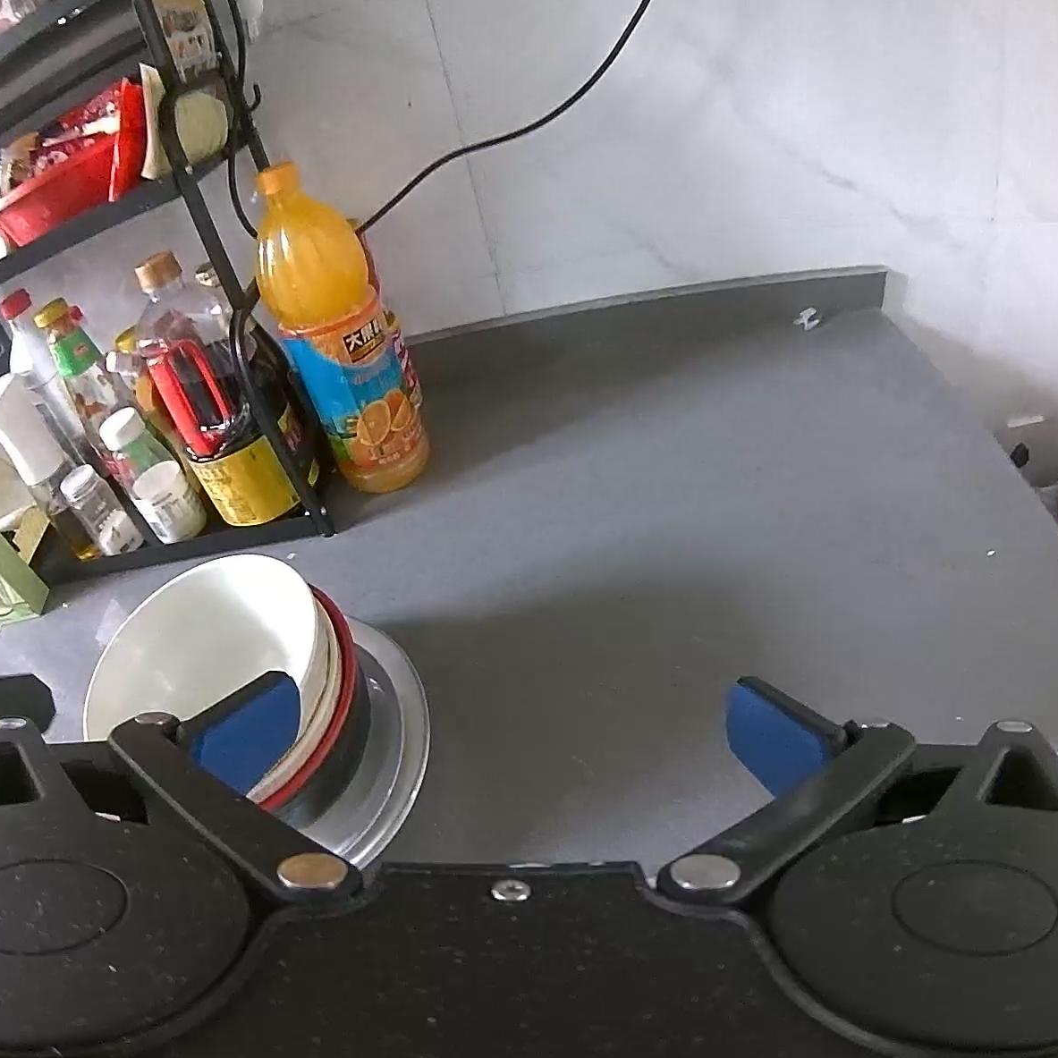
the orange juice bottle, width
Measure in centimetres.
Around 7.7 cm.
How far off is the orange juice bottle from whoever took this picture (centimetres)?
Around 43.5 cm.
